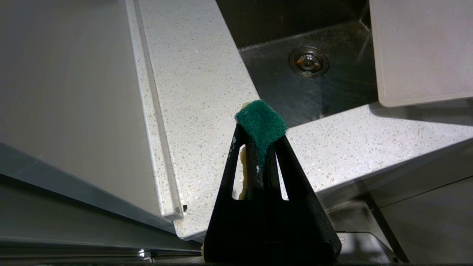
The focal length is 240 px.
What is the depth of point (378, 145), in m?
0.333
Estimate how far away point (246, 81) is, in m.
0.398
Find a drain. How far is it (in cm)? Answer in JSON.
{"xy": [308, 58], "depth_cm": 72.2}
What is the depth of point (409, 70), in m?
0.324
